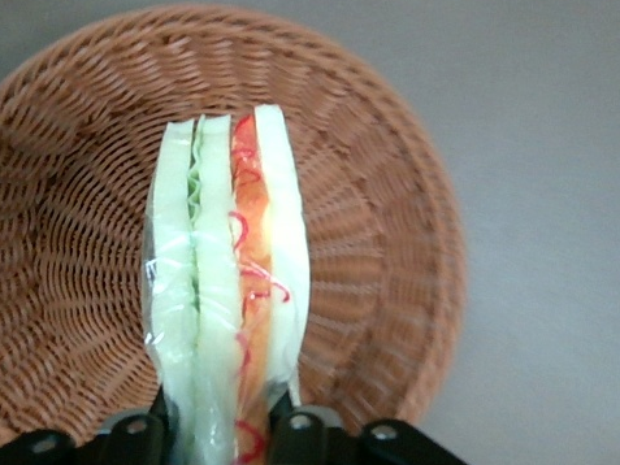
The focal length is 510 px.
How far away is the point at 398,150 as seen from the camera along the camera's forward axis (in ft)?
0.910

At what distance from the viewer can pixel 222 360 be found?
12.3cm

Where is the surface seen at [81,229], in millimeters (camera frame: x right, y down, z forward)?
(-139, -2, 301)

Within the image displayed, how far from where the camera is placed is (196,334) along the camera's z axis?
12.4 centimetres

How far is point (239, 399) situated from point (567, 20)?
1.050 feet

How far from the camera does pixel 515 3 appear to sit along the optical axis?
31.8 centimetres

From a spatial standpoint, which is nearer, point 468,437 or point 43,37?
point 43,37

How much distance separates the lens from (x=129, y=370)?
31.5 cm

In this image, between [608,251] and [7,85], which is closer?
[7,85]

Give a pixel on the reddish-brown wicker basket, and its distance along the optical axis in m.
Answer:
(27, 261), 0.302 m

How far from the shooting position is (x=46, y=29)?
0.305 metres

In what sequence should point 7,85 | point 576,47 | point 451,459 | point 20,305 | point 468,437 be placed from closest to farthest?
1. point 451,459
2. point 7,85
3. point 20,305
4. point 576,47
5. point 468,437

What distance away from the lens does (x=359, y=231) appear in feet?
1.038

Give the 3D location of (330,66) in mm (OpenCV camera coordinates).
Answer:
(11, -87, 262)

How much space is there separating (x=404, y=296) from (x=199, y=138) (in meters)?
0.201

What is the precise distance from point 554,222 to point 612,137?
6.7cm

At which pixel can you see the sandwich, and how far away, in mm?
(222,286), 125 mm

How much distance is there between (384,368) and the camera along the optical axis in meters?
0.309

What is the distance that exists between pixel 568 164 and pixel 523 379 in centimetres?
14.7
